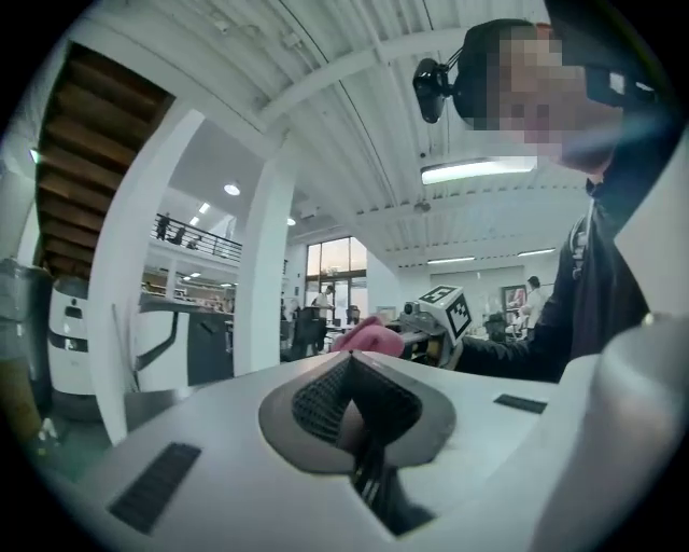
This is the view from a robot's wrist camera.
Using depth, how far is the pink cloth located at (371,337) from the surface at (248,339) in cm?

95.3 centimeters

